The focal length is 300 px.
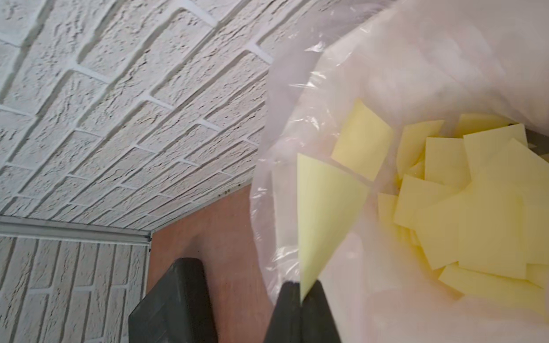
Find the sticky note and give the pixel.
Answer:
(324, 209)

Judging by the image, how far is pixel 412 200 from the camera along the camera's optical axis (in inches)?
11.95

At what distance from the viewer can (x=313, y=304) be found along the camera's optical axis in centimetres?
8.7

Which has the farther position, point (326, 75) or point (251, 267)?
point (251, 267)

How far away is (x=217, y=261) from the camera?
0.757m

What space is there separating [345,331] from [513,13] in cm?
19.5

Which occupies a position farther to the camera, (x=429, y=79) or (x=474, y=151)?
(x=474, y=151)

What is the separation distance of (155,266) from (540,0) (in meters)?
1.028

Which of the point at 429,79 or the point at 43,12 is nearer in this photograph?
the point at 429,79

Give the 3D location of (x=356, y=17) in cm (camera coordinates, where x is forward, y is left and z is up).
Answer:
(20.8, -6.3, 10.9)

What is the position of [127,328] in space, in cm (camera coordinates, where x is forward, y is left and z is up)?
(92.5, 39.6, -39.3)

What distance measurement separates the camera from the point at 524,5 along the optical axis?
0.147 meters

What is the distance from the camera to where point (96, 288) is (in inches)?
35.45

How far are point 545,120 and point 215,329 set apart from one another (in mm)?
680

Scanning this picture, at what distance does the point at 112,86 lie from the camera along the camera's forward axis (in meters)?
0.413

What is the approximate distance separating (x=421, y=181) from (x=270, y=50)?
0.231m

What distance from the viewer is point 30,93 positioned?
1.365 feet

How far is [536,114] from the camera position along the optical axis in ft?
0.721
